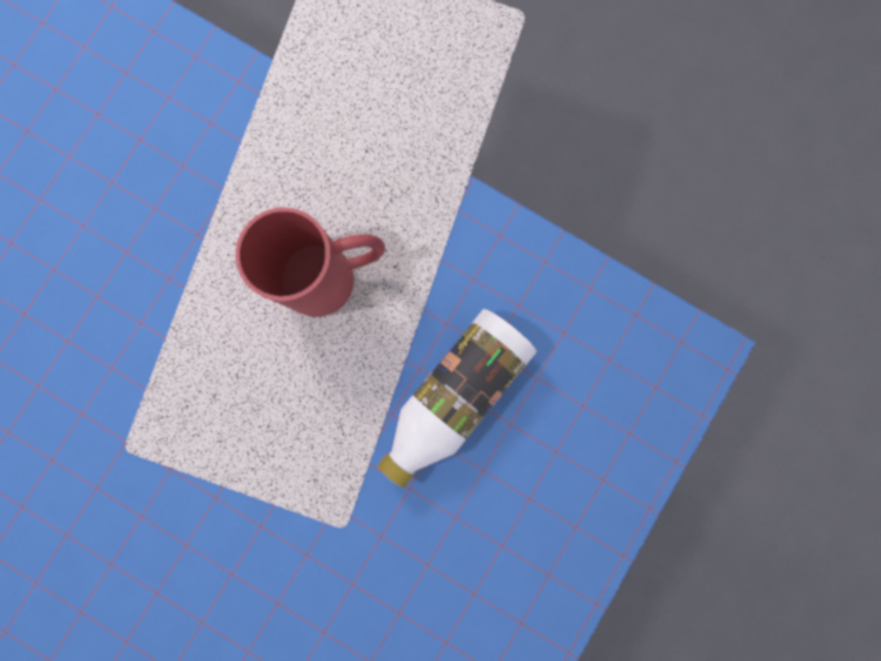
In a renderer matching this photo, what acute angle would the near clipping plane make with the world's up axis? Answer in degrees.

85 deg

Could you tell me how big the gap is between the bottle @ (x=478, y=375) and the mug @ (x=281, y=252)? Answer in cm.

9.5 cm

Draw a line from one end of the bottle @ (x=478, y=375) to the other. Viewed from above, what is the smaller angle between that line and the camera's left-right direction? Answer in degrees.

51 deg

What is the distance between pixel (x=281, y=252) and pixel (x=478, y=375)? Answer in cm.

20.0 cm

